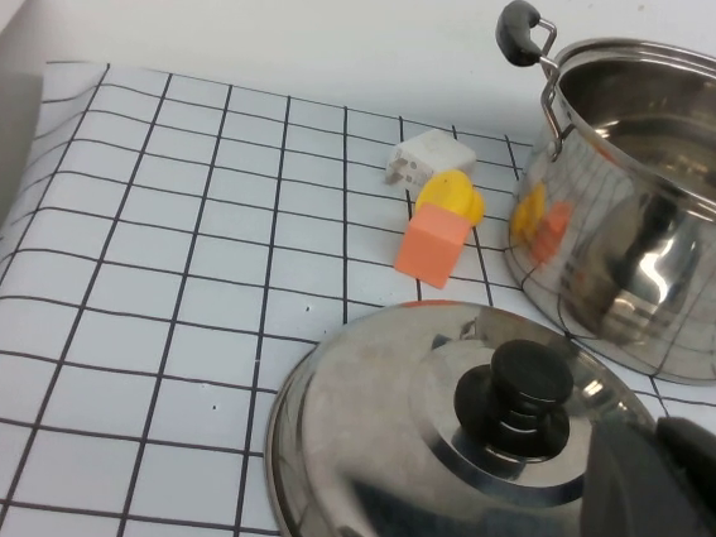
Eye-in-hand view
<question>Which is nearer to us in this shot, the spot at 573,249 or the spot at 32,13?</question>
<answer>The spot at 573,249</answer>
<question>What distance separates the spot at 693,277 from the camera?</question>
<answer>17 inches</answer>
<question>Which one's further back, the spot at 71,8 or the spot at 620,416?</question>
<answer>The spot at 71,8</answer>
